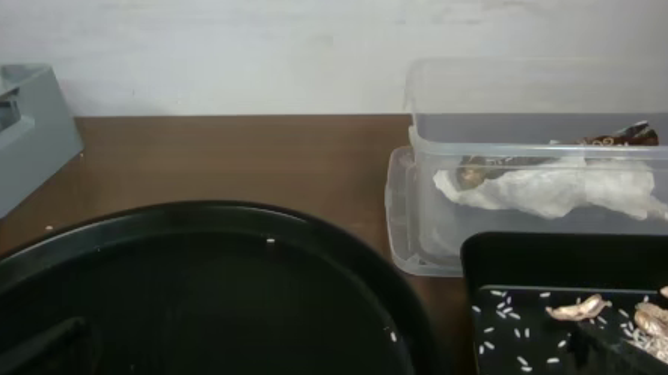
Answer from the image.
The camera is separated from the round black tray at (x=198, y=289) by 14.1 inches.
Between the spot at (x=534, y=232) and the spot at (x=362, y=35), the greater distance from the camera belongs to the spot at (x=362, y=35).
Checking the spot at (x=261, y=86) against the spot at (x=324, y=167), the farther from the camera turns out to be the spot at (x=261, y=86).
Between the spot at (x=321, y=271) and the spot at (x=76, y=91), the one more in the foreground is the spot at (x=321, y=271).
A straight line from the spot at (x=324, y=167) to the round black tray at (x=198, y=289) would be 7.9 inches long.
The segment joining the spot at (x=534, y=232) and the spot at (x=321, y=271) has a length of 5.9 inches.
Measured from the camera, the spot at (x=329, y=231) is 15.0 inches away.
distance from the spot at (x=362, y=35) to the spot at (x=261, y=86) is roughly 5.7 inches
